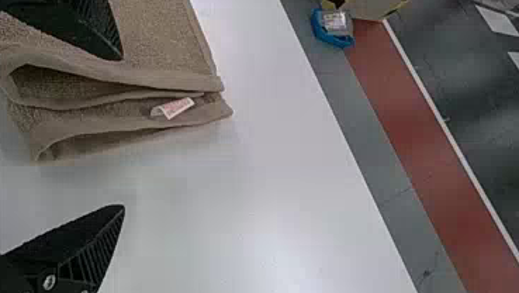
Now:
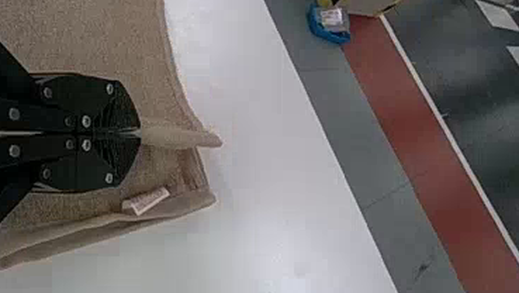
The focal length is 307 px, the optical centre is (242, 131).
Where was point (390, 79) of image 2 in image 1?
[392, 83]
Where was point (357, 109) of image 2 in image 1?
[361, 112]
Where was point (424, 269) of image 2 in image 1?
[427, 275]
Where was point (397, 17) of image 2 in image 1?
[399, 22]
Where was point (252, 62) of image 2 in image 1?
[270, 59]
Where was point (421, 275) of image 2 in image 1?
[425, 281]
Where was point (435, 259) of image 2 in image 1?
[437, 266]
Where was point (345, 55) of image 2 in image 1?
[348, 59]
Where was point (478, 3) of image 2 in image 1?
[479, 9]
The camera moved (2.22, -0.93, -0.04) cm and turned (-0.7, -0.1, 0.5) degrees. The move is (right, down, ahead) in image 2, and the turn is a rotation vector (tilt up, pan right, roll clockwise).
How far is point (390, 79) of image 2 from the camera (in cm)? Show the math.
Same point in image 1: (392, 83)
Lens distortion: small
Without the rotation = (392, 83) rotated by (0.7, 0.1, -0.5) degrees = (393, 78)
Shift in x = 393 − 390 = 3 px, too small to triangulate
Estimated depth ≈ 234.5 cm
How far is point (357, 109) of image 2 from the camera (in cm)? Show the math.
Same point in image 1: (361, 112)
Lens distortion: small
Without the rotation = (361, 112) rotated by (0.7, 0.1, -0.5) degrees = (362, 107)
Shift in x = 362 − 357 = 5 px, too small to triangulate
Estimated depth ≈ 193.4 cm
